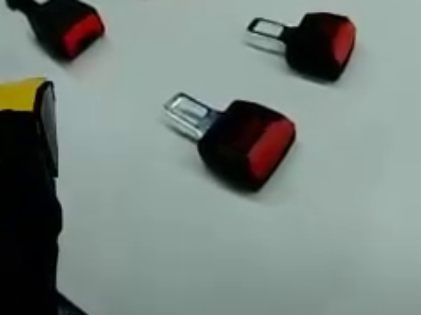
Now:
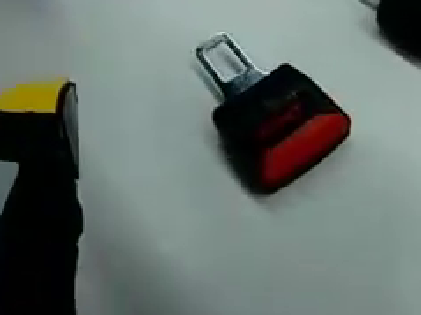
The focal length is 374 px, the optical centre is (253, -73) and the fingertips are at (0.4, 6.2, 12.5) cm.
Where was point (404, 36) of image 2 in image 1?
[309, 67]
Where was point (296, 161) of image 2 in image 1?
[270, 160]
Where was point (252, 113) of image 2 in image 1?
[228, 134]
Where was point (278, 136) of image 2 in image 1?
[252, 146]
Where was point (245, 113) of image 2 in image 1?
[223, 135]
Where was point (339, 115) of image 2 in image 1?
[287, 123]
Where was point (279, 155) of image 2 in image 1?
[257, 159]
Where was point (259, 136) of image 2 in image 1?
[239, 148]
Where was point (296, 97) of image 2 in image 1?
[256, 117]
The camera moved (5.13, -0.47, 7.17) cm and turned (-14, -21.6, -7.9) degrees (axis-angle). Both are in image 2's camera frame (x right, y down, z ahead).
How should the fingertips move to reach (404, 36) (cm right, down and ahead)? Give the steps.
In image 1: (309, 67)
Lens distortion: too large to triangulate
Estimated depth: about 18.6 cm
Right of the camera: about 8.2 cm
Down from the camera: about 5.9 cm
Offset = (right, down, depth) - fingertips = (8.2, 5.9, 18.6) - (0.4, 6.2, 12.5) = (7.8, -0.3, 6.1) cm
Between the fingers? no
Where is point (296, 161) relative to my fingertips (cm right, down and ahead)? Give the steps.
In image 1: (270, 160)
Lens distortion: noticeable, but triangulation still works here
Corrected for the turn = (270, 160) rotated by (14, 21.6, 7.9) degrees = (384, 69)
Shift in y = 69 - 161 = -92 px
Pixels from centre = 69 - (-73) = 142 px
Depth = (focal length * move down - pixels from centre * move ahead) / shift = (374 * (-0.47) - 142 * 7.17) / (-92) = (-175.78 - 1018.14) / (-92) = -1193.92 / (-92) = 13.0 cm
Right of the camera: about 1.8 cm
Down from the camera: about 9.5 cm
Offset = (right, down, depth) - fingertips = (1.8, 9.5, 13.0) - (0.4, 6.2, 12.5) = (1.4, 3.3, 0.5) cm
Between the fingers? no
